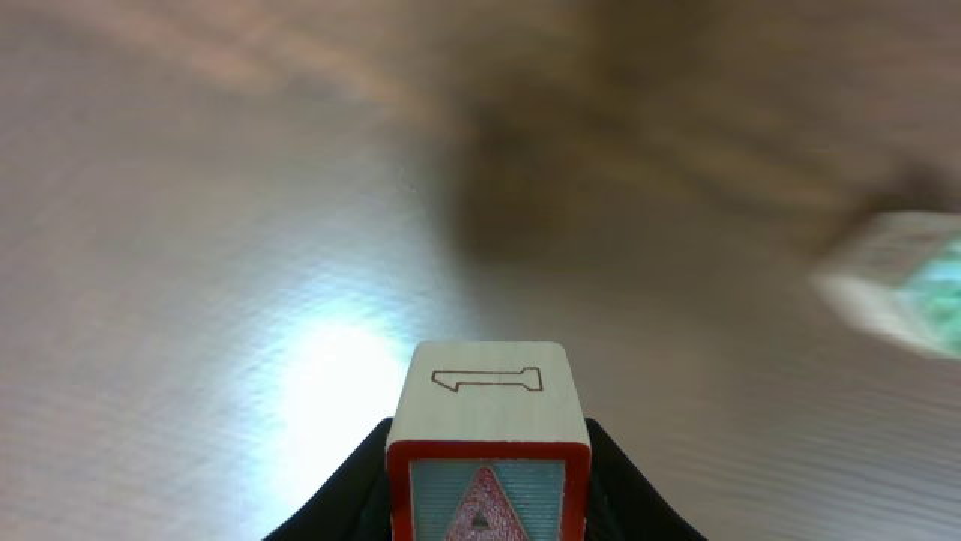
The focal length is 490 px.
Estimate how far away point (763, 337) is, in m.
0.167
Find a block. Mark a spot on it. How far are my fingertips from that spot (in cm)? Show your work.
Where the fingertips would meet: at (479, 444), depth ≈ 9.5 cm
Block: at (488, 444), depth ≈ 7.1 cm
Ahead = object depth - fingertip depth = 7.1 - 9.5 = -2.4 cm
Right of the fingertips ≈ 0.2 cm
Down from the fingertips ≈ -0.9 cm
Total distance = √(ahead² + right² + down²) = √((-2.4)² + 0.2² + (-0.9)²) = 2.6 cm
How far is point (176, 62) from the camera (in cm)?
14.1
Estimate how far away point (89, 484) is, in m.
0.166
